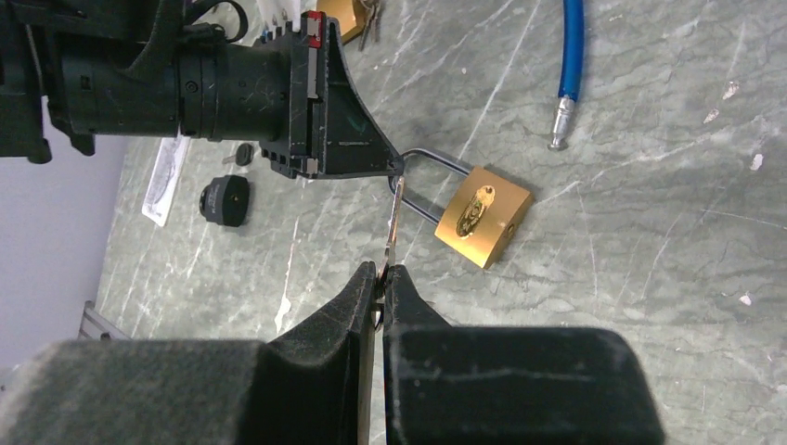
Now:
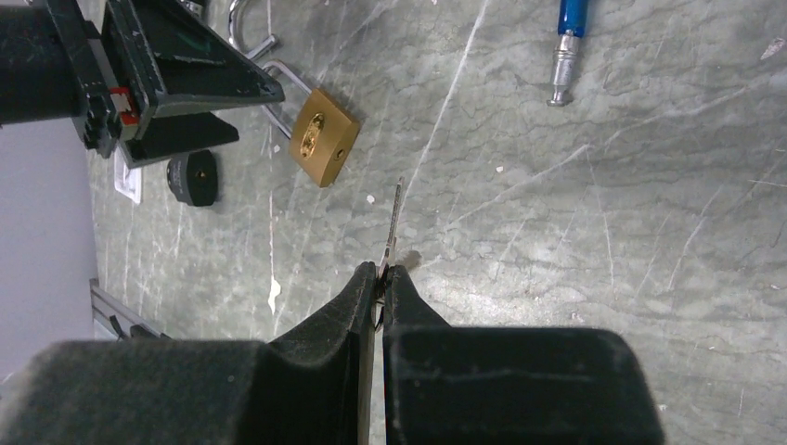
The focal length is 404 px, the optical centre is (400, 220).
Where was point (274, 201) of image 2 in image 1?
[299, 225]
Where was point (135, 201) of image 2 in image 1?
[159, 224]
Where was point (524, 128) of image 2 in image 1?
[528, 167]
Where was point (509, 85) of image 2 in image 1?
[518, 134]
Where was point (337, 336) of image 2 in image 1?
on the gripper
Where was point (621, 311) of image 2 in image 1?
[603, 318]
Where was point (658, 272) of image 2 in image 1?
[633, 283]
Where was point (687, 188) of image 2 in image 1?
[655, 215]
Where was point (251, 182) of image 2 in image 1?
[280, 208]
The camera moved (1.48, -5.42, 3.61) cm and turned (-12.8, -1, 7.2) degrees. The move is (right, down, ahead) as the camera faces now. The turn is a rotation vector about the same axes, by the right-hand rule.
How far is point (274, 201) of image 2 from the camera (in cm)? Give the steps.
Match in image 1: (299, 225)
Lens distortion: small
With the camera's turn undone = (299, 225) rotated by (12.8, 1, -7.2) degrees = (300, 146)
Shift in y = 146 - 201 = -55 px
Pixels from centre = 146 - 220 = -74 px
Depth = (focal length * move down - pixels from centre * move ahead) / shift = (404 * (-5.42) - (-74) * 3.61) / (-55) = (-2189.68 - (-267.14)) / (-55) = -1922.54 / (-55) = 35.0 cm
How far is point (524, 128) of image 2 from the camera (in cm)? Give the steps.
Match in image 1: (528, 167)
Lens distortion: small
With the camera's turn undone = (528, 167) rotated by (12.8, 1, -7.2) degrees = (530, 53)
Shift in y = 53 - 128 = -75 px
Pixels from centre = 53 - 220 = -167 px
Depth = (focal length * move down - pixels from centre * move ahead) / shift = (404 * (-5.42) - (-167) * 3.61) / (-75) = (-2189.68 - (-602.87)) / (-75) = -1586.81 / (-75) = 21.2 cm
